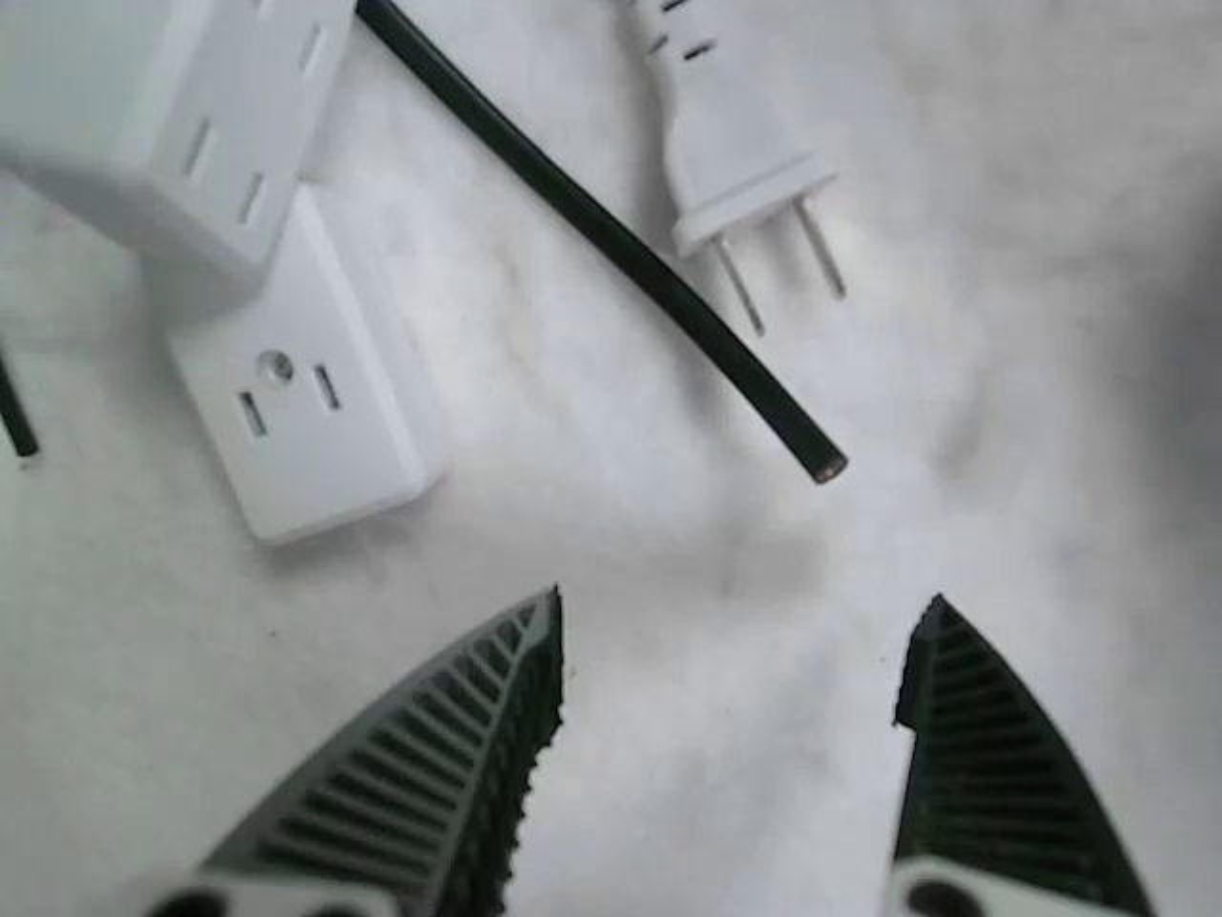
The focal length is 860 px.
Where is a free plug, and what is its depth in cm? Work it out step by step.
Location: (736, 134)
Edges: (665, 173), (814, 146)
Apparent size = √((814 − 665)² + (173 − 146)²) = 151 px
True size ≈ 2.3 cm
Depth = focal length × true size ÷ apparent size = 860 × 2.3 ÷ 151 = 13.1 cm
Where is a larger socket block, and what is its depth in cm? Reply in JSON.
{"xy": [163, 94], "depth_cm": 9.2}
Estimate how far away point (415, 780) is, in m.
0.089
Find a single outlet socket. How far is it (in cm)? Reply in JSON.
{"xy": [304, 394], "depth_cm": 12.5}
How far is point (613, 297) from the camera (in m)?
0.137
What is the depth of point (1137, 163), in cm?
12.3
